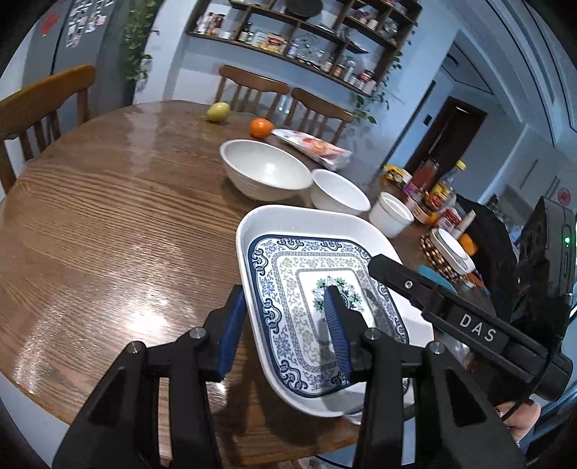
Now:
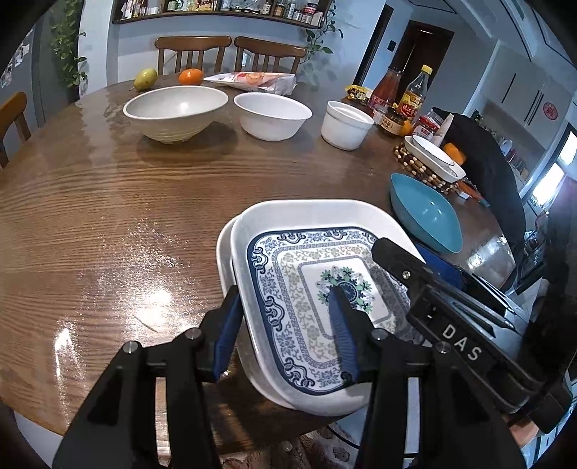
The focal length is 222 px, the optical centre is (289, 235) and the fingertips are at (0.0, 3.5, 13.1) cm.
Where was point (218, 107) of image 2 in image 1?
[304, 187]
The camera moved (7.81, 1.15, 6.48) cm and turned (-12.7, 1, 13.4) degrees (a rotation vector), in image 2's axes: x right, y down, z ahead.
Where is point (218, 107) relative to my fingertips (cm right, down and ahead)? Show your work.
In image 1: (304, 187)
Lens distortion: too large to triangulate
Depth by eye ≈ 21.2 cm
Right of the camera ≈ -8.1 cm
Down from the camera ≈ -14.6 cm
Offset = (right, down, depth) − fingertips = (-8.1, -14.6, 21.2) − (0.0, 3.5, 13.1) = (-8.1, -18.1, 8.1) cm
Between the fingers? no
